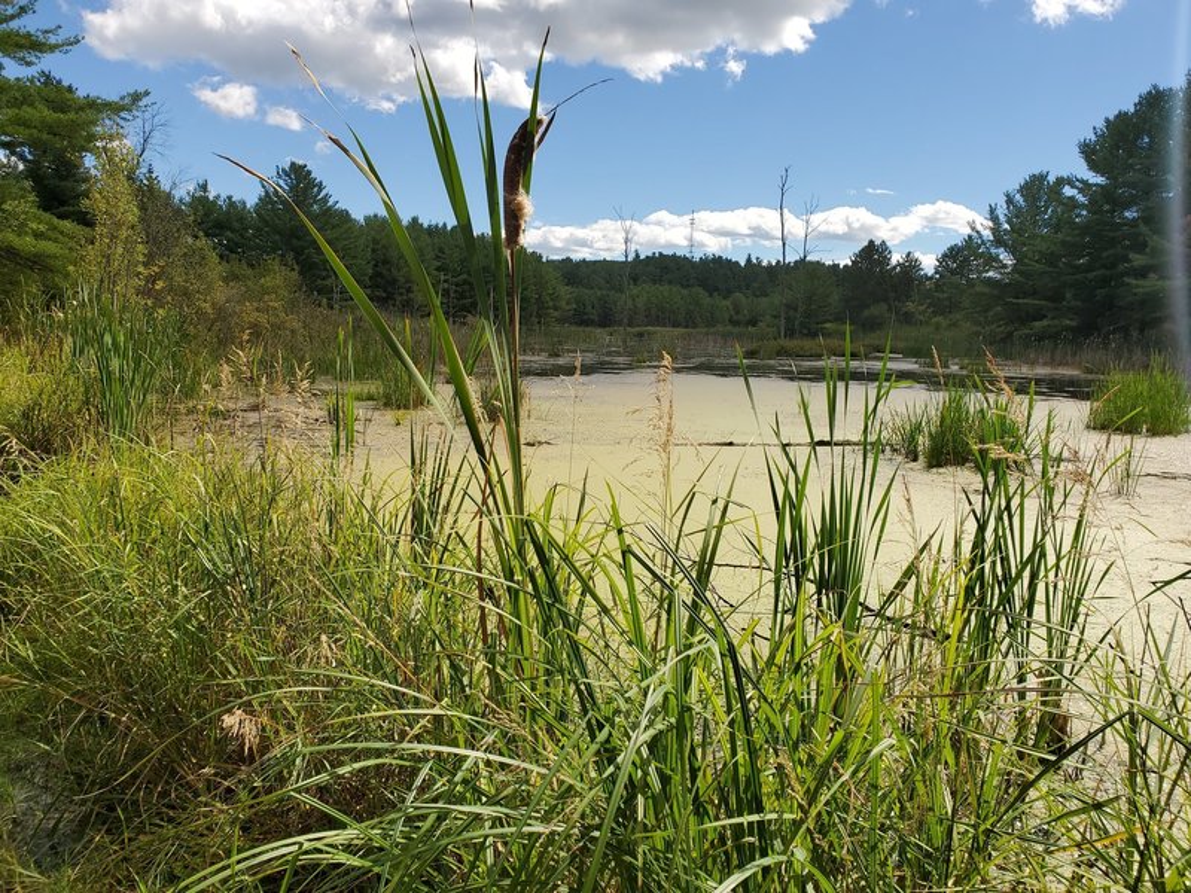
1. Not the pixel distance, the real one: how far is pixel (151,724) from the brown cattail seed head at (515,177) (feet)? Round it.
3 feet
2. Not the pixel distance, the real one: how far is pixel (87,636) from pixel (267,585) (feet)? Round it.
1 foot
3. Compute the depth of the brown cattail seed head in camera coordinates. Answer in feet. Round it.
4 feet
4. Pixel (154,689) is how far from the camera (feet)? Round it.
5 feet
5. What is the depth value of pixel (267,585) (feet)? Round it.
5 feet
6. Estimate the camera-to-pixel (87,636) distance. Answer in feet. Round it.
5 feet
